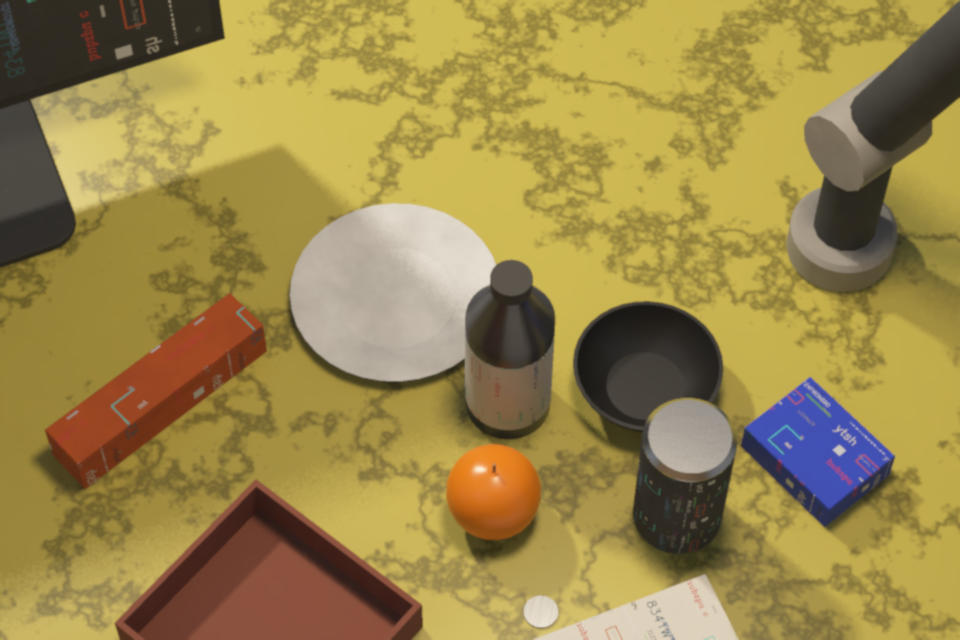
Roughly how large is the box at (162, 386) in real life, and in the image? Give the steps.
Actual span ≈ 18.1 cm
Endpoints: (61, 462), (254, 317)
Span in the image = √((254 - 61)² + (462 - 317)²) = 241 px
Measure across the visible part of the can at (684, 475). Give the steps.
Actual span ≈ 6.4 cm
Endpoints: (638, 468), (729, 483)
Span in the image = √((729 - 638)² + (483 - 468)²) = 92 px
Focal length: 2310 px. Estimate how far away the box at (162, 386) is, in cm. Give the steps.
Depth = focal length · actual span / span in the image = 2310 · 18.1 / 241 = 173.5 cm
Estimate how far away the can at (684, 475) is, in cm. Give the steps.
Depth = focal length · actual span / span in the image = 2310 · 6.4 / 92 = 160.7 cm
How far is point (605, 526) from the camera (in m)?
1.700
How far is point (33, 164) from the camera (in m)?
1.858
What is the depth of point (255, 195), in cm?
185.5
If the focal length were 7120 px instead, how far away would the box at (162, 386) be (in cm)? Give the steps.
Depth = focal length · actual span / span in the image = 7120 · 18.1 / 241 = 534.7 cm
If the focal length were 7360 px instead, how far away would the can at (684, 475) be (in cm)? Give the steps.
Depth = focal length · actual span / span in the image = 7360 · 6.4 / 92 = 512.0 cm
